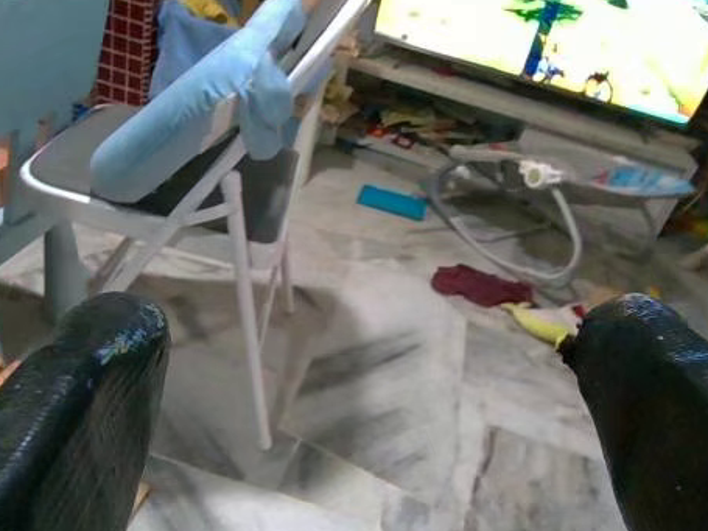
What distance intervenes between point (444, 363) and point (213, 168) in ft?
2.57

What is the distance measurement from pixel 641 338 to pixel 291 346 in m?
1.25

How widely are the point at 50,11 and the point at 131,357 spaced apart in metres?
0.93

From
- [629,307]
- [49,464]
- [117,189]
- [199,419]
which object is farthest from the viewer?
[199,419]

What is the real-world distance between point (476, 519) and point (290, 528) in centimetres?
32.2

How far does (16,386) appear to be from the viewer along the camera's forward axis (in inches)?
2.62

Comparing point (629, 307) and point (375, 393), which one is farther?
point (375, 393)

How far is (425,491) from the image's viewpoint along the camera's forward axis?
107.7 centimetres

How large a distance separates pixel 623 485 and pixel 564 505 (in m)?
1.16

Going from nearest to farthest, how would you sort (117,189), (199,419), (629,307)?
(629,307) < (117,189) < (199,419)

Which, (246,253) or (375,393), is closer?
(246,253)

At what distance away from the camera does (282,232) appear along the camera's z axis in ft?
3.07

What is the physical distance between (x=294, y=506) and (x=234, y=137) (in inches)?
23.00

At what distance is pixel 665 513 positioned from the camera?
7.7 centimetres

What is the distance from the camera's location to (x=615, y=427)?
0.09 m

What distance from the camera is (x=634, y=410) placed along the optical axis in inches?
3.34

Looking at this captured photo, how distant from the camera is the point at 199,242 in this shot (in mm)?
869

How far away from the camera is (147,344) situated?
0.09 meters

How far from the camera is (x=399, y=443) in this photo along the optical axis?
1157 millimetres

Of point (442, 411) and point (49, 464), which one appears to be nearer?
point (49, 464)

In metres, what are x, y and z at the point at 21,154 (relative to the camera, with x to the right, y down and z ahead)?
(-0.481, -0.159, 0.897)

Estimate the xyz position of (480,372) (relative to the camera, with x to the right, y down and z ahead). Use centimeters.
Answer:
(27.5, 23.6, 138.8)

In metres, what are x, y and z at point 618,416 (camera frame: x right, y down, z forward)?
(0.037, 0.021, 0.089)
